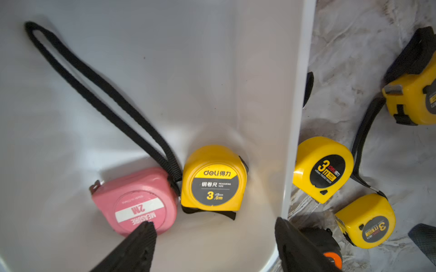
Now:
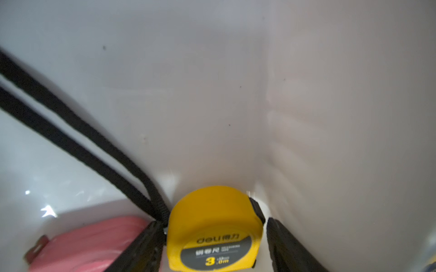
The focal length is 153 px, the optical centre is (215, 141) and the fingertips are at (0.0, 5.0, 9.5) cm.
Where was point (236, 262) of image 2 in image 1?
[228, 201]
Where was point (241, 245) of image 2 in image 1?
[232, 184]
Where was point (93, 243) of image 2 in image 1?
[131, 182]
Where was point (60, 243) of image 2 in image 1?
[108, 185]
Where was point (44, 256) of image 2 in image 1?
[100, 190]
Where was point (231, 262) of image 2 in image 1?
[224, 200]
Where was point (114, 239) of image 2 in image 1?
[145, 178]
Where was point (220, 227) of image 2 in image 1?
[219, 165]
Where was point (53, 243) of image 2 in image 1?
[103, 186]
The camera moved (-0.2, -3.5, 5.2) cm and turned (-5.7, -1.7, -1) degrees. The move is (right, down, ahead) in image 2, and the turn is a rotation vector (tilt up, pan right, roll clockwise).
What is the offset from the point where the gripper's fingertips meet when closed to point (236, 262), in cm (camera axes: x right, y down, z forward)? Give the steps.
In image 1: (228, 201)
Lens distortion: small
Corrected for the turn = (228, 201) rotated by (5.7, 1.7, 1) degrees = (231, 184)
Shift in y = 184 - 262 = -78 px
Pixels from centre = 184 - 141 = 43 px
Depth = (focal length × move down - pixels from centre × move ahead) / shift = (153 × (-3.5) - 43 × 5.2) / (-78) = (-535.5 - 223.6) / (-78) = -759.1 / (-78) = 9.7 cm
Right of the camera ≈ 1.4 cm
Down from the camera ≈ 7.2 cm
From the fingertips = (right, down, depth) - fingertips = (1.4, 7.2, 9.7) - (0.0, 5.0, 9.5) = (1.4, 2.2, 0.2) cm
Is that point where the fingertips would close? no
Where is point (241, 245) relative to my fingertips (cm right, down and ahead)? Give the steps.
In image 1: (232, 184)
Lens distortion: small
Corrected for the turn = (232, 184) rotated by (5.7, 1.7, 1) degrees = (236, 168)
Shift in y = 168 - 245 = -77 px
Pixels from centre = 168 - 141 = 27 px
Depth = (focal length × move down - pixels from centre × move ahead) / shift = (153 × (-3.5) - 27 × 5.2) / (-77) = (-535.5 - 140.4) / (-77) = -675.9 / (-77) = 8.8 cm
Right of the camera ≈ 1.5 cm
Down from the camera ≈ 5.6 cm
From the fingertips = (right, down, depth) - fingertips = (1.5, 5.6, 8.8) - (0.0, 5.0, 9.5) = (1.5, 0.6, -0.7) cm
Is that point where the fingertips would close? yes
